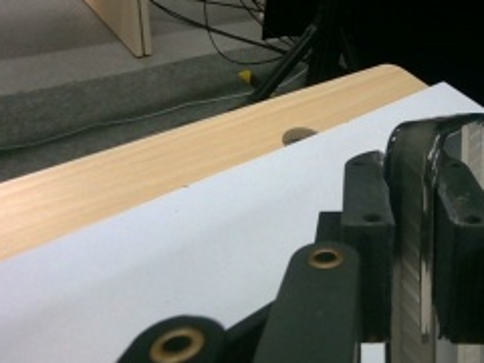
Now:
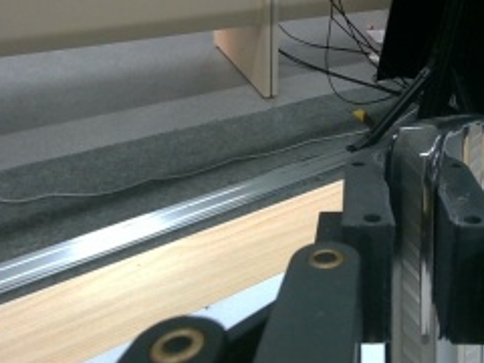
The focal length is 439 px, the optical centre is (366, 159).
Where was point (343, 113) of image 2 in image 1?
[228, 75]
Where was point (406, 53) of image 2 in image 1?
[293, 11]
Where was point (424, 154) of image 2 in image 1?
moved
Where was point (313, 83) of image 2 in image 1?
[195, 41]
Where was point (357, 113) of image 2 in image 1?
[243, 75]
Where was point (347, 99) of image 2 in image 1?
[232, 59]
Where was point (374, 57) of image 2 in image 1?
[259, 14]
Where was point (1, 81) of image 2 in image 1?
out of view
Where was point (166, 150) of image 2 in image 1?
[6, 116]
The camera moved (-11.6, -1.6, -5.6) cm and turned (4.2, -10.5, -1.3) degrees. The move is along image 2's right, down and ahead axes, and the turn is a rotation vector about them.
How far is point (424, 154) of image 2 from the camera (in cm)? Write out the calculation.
In image 1: it moved, so can't triangulate
Depth by eye ≈ 9.2 cm
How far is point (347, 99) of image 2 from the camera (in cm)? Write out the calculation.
In image 1: (232, 59)
Lens distortion: small
With the camera's turn undone = (232, 59) rotated by (-4.2, 10.5, 1.3) degrees = (319, 93)
Disparity in x = 319 - 347 = -28 px
Pixels from centre = 319 - 366 = -47 px
Depth = (focal length × move right - pixels from centre × move ahead) / disparity = (439 × (-11.6) - (-47) × (-5.6)) / (-28) = (-5092.4 - 263.2) / (-28) = -5355.6 / (-28) = 191.3 cm
